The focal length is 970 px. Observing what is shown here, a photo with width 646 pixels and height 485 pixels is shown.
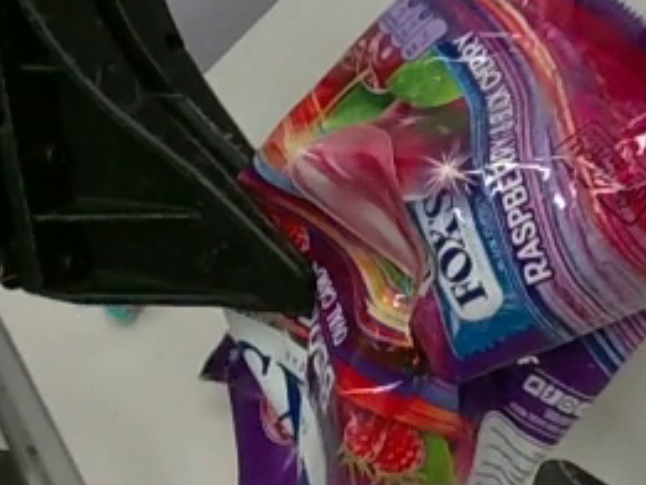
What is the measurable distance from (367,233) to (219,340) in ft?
1.618

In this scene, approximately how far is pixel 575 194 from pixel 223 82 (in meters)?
0.695

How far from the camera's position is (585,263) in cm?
16.6

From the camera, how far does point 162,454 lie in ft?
2.205

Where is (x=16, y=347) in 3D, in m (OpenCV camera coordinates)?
(-0.258, 0.089, 0.810)

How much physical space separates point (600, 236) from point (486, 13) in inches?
2.83

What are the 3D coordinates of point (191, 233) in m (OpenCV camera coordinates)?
(-0.034, -0.002, 0.253)

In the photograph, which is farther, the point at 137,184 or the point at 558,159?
the point at 137,184

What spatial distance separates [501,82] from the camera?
0.646 feet

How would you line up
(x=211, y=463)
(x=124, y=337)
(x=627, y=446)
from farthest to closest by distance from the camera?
(x=124, y=337) > (x=211, y=463) > (x=627, y=446)

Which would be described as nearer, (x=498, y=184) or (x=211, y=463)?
(x=498, y=184)

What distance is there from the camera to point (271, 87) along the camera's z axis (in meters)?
0.805

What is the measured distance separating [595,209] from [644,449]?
1.262 ft

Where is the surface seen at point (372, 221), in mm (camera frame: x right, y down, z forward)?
(11, -4, 213)

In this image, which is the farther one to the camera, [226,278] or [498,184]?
[226,278]

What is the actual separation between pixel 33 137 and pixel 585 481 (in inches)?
7.13

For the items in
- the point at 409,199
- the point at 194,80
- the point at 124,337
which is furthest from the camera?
the point at 124,337

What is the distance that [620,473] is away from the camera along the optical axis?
508 millimetres

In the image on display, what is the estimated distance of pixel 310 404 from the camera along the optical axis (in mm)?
225

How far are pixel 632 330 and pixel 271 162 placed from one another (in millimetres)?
95

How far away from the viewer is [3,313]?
2.751 feet

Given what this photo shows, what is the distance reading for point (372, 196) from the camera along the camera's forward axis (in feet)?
0.682

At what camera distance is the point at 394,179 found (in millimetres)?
200
